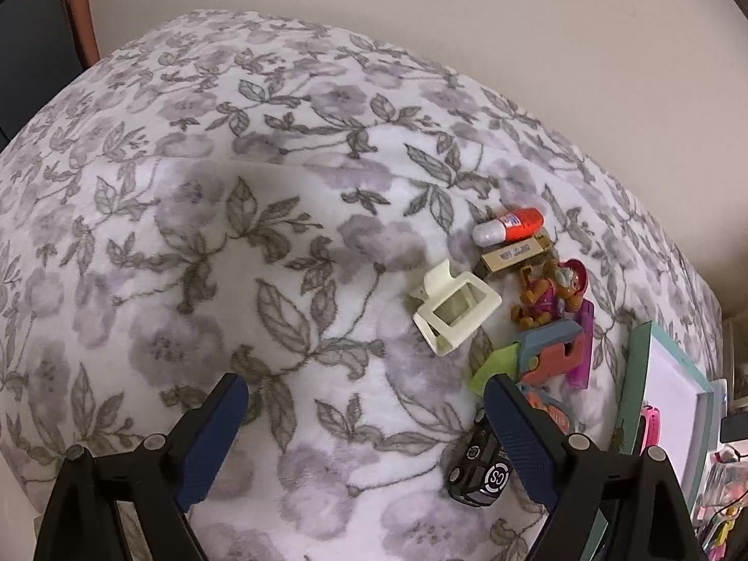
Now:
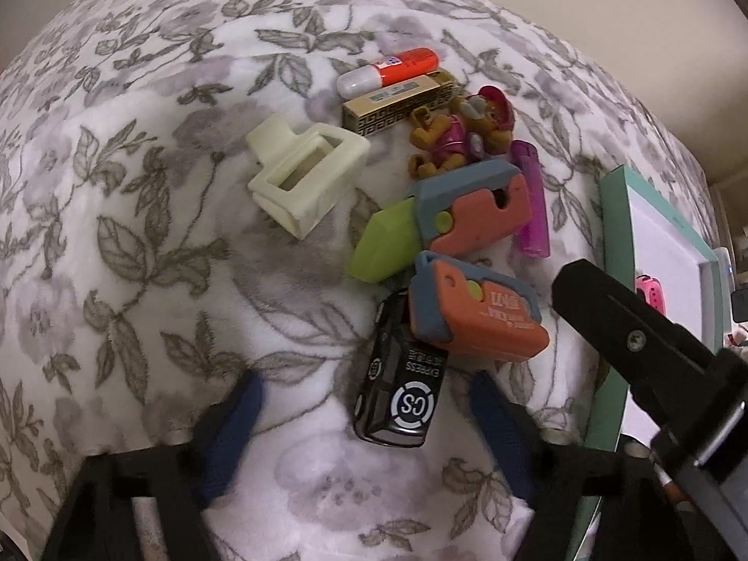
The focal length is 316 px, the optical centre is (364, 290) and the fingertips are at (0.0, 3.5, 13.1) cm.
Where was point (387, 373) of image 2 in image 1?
[485, 456]
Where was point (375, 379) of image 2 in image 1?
[473, 459]
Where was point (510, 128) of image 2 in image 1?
[583, 294]
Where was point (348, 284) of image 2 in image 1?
[463, 392]
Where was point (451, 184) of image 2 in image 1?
[543, 338]
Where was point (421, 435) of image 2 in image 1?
[495, 497]
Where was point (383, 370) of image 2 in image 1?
[481, 454]
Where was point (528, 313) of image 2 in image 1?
[568, 428]
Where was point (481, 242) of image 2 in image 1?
[549, 377]
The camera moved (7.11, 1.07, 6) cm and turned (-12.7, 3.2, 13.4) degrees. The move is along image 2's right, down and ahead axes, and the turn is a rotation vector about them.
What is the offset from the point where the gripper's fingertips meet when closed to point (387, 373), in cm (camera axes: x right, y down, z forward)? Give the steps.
Match in image 1: (485, 456)
Lens distortion: too large to triangulate
Depth ≈ 12.1 cm
Right of the camera = (x - centre x) × depth / focal length = (387 - 364) × 12.1 / 316 = 0.9 cm
Down from the camera = (y - centre y) × depth / focal length = (373 - 290) × 12.1 / 316 = 3.2 cm
Offset = (right, down, depth) - fingertips = (0.9, 3.2, 12.1) - (0.0, 3.5, 13.1) = (0.9, -0.3, -1.0) cm
Between the fingers? yes
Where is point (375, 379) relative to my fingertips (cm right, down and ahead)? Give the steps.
Match in image 1: (473, 459)
Lens distortion: too large to triangulate
Depth ≈ 12.6 cm
Right of the camera ≈ 0.5 cm
Down from the camera ≈ 3.7 cm
Offset = (right, down, depth) - fingertips = (0.5, 3.7, 12.6) - (0.0, 3.5, 13.1) = (0.5, 0.2, -0.5) cm
Between the fingers? yes
